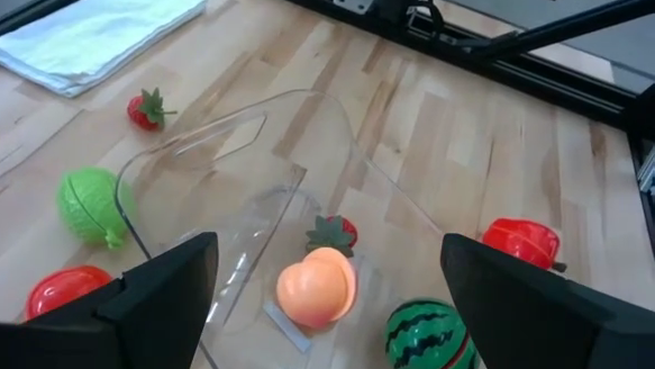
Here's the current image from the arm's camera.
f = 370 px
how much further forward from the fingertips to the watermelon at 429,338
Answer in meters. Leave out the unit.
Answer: 0.087
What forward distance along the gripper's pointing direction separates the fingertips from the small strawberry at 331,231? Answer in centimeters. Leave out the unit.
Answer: 16.9
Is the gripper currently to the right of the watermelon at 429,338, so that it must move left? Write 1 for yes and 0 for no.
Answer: 0
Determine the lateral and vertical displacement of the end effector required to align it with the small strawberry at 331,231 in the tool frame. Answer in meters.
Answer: 0.016 to the right, 0.081 down
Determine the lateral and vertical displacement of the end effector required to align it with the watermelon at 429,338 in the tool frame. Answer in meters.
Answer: 0.073 to the right, 0.115 down
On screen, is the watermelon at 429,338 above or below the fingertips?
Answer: below
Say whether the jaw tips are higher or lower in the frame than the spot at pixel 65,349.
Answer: higher
